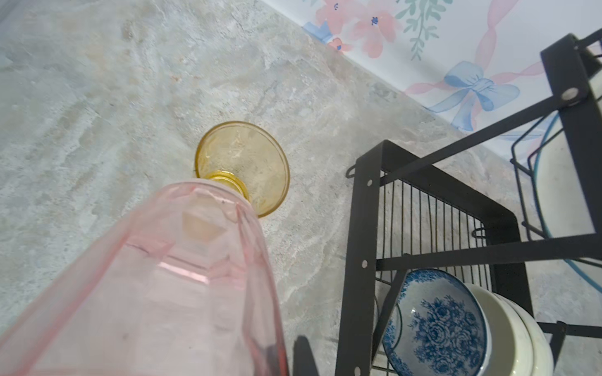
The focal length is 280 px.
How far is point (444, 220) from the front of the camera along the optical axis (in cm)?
48.1

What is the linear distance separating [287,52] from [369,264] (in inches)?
12.46

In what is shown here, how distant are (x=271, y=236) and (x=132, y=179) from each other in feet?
0.516

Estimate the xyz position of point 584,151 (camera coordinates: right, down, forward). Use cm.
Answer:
(16.9, -2.0, 18.0)

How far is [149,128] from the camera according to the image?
292 mm

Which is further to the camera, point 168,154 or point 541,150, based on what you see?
point 168,154

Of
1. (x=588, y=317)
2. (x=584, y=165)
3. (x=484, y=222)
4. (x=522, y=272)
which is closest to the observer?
(x=584, y=165)

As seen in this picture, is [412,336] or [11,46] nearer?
[11,46]

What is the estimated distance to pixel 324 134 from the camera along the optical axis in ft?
1.360

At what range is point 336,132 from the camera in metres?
0.427

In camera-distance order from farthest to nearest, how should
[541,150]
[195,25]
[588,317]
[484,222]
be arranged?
[588,317] > [484,222] > [195,25] > [541,150]

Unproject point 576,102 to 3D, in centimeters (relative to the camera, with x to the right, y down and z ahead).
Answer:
(17.5, -5.1, 19.2)

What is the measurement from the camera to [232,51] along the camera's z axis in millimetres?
380

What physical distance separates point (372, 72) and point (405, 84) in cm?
7.2

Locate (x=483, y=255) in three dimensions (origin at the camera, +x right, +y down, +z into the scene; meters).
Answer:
(0.128, 0.045, 0.206)

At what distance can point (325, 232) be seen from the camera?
360 mm

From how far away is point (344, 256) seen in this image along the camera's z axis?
36.2 centimetres

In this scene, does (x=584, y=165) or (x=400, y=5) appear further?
(x=400, y=5)

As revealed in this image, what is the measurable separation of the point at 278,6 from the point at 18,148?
40.1 centimetres

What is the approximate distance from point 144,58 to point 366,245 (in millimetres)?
324

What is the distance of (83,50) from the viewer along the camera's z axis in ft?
0.930

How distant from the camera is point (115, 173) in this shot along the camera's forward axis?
26.2 centimetres

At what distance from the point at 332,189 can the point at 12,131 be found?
1.124 ft
